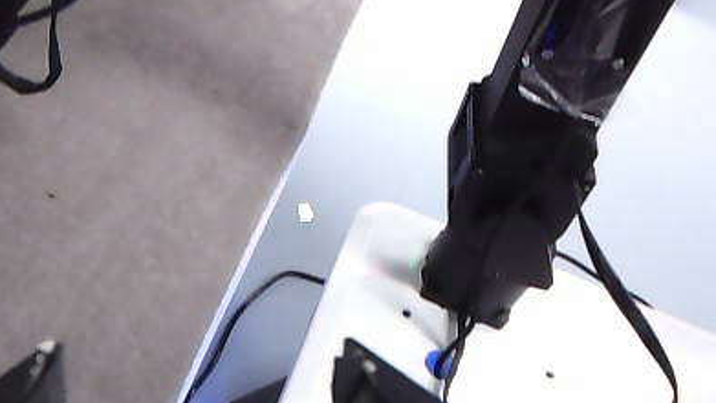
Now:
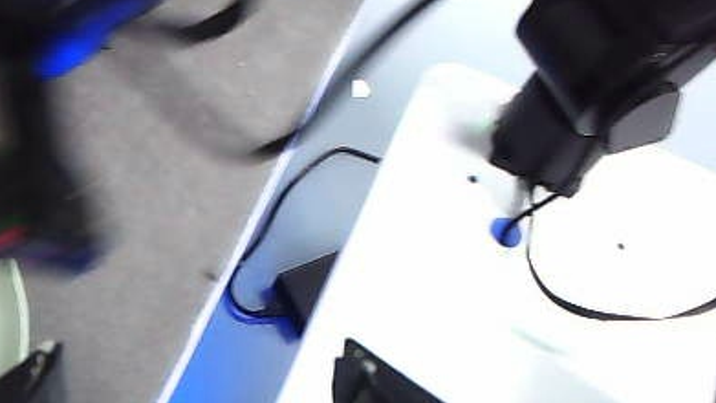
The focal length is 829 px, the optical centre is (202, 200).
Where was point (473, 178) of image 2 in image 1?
[407, 312]
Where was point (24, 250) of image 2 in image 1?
out of view
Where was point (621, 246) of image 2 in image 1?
[550, 374]
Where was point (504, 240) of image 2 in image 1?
[437, 372]
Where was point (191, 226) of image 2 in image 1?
[137, 370]
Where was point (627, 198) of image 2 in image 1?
[552, 328]
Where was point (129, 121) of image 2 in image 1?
[74, 268]
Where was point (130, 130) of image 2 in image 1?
[76, 277]
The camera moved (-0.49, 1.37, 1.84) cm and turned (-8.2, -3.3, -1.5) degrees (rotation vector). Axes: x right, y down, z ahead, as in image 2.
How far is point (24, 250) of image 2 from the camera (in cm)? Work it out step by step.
In image 1: out of view, so can't triangulate
Depth ≈ 22.4 cm
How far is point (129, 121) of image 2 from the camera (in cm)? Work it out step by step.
In image 1: (74, 268)
Lens distortion: small
With the camera's turn undone = (74, 268) rotated by (8.2, 3.3, 1.5) degrees = (123, 146)
Disparity in y = 146 - 121 = 25 px
Pixels from centre = 146 - 200 = -54 px
Depth = (focal length · move down - pixels from centre · move ahead) / disparity = (829 · 1.37 - (-54) · 1.84) / 25 = (1135.73 - (-99.36)) / 25 = 1235.09 / 25 = 49.4 cm
